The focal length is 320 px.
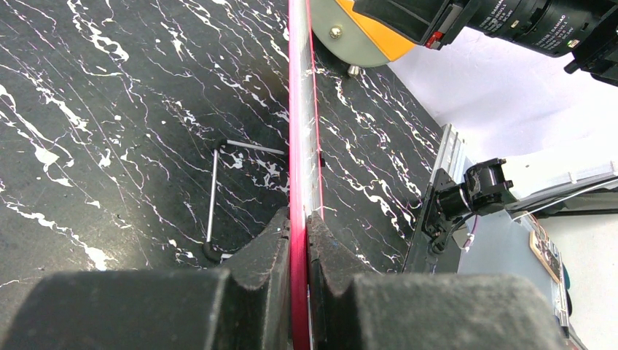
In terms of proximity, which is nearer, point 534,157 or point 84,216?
point 84,216

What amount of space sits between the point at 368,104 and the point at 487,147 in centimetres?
41.0

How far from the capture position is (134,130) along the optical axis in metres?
0.355

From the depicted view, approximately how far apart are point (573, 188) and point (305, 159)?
89.0cm

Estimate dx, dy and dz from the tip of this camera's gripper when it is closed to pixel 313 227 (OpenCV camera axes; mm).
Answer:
(6, 0, -32)

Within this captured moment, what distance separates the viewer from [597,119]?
687 millimetres

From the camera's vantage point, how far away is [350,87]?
0.640 metres

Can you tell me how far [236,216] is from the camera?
38.8cm

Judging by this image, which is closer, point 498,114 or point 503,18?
point 503,18

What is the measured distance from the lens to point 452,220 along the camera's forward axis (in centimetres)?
64.4

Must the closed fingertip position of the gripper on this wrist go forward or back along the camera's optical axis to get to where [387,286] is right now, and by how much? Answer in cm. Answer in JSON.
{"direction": "back", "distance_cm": 11.6}

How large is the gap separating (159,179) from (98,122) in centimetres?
8.6

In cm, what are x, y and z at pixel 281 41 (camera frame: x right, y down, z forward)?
(-3.9, -24.9, 57.0)

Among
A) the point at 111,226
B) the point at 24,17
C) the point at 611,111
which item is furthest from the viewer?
the point at 611,111

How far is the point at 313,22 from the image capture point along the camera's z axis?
59.1cm

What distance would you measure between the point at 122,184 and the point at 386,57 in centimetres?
48.1

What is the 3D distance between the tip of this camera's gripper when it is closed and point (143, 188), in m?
0.252

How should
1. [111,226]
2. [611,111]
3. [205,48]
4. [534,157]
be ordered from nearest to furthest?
[111,226], [205,48], [534,157], [611,111]

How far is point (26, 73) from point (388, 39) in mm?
510

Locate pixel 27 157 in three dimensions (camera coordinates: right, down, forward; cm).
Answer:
(-25.6, -1.9, 28.8)

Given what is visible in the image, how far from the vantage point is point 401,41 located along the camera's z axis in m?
0.548

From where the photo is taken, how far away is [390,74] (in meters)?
0.766

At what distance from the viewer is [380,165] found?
1.968ft

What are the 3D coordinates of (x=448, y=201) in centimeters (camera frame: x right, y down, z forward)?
(29.2, 4.7, 63.1)

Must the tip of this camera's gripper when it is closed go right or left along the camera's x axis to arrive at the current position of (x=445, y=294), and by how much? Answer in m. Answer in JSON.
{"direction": "right", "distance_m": 0.017}

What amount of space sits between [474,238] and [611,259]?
1449 mm

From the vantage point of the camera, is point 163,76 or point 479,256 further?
point 479,256
